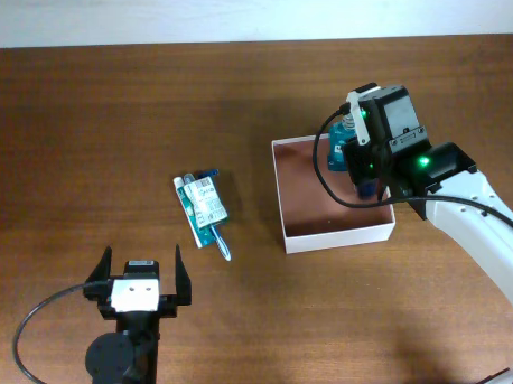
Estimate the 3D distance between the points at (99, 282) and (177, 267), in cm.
10.7
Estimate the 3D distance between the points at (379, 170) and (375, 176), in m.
0.07
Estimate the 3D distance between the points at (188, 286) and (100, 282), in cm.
11.9
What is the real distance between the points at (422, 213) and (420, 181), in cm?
4.7
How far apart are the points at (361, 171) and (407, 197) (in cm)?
17.3
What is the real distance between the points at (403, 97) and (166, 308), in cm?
42.9
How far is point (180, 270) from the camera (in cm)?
73.4
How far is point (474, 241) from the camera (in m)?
0.52
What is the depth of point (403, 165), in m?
0.57
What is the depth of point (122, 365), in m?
0.59
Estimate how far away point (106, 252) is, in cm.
74.5
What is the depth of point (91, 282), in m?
0.70
